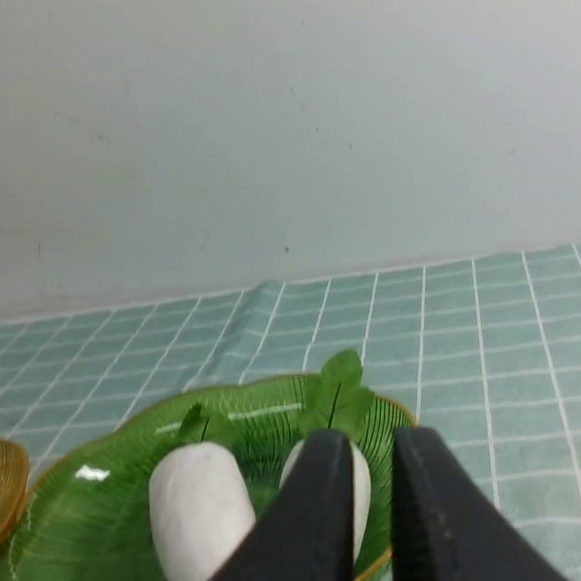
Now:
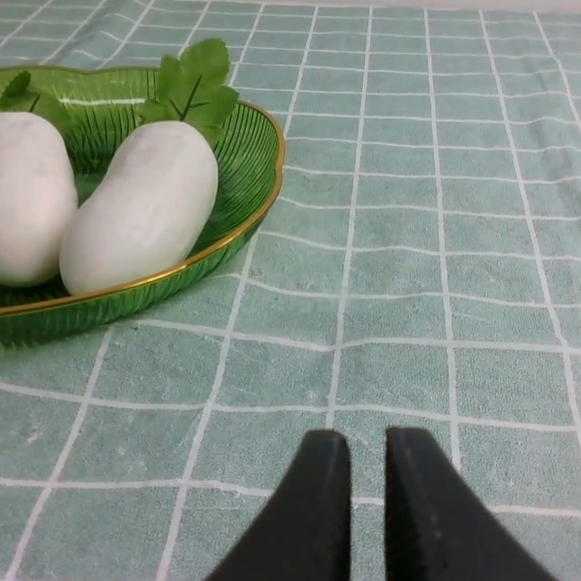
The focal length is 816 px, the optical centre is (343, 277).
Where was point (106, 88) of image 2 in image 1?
[262, 400]
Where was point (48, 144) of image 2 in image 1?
[226, 473]
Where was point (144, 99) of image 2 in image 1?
[294, 405]
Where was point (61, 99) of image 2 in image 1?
[227, 415]
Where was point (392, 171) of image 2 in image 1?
[524, 434]
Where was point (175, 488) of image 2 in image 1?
out of view
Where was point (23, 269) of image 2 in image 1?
out of view
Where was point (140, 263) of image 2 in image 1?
out of view
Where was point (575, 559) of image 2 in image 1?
out of view
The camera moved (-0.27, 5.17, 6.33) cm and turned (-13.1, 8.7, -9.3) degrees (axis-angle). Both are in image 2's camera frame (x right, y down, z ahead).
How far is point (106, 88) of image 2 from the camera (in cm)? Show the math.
Match in image 1: (262, 400)
Lens distortion: small
Corrected for the turn = (262, 400) rotated by (13.1, -8.7, 9.3) degrees = (131, 188)
Parallax in y = 188 − 88 = 100 px
Pixels from centre = 188 − 277 = -89 px
Depth = (focal length × move down − pixels from centre × move ahead) / parallax = (816 × 5.17 − (-89) × 6.33) / 100 = (4218.72 − (-563.37)) / 100 = 4782.09 / 100 = 47.8 cm
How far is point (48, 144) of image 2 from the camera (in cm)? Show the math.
Match in image 1: (226, 473)
Lens distortion: small
Corrected for the turn = (226, 473) rotated by (13.1, -8.7, 9.3) degrees = (85, 255)
Parallax in y = 255 − 144 = 111 px
Pixels from centre = 255 − 277 = -22 px
Depth = (focal length × move down − pixels from centre × move ahead) / parallax = (816 × 5.17 − (-22) × 6.33) / 111 = (4218.72 − (-139.26)) / 111 = 4357.98 / 111 = 39.3 cm
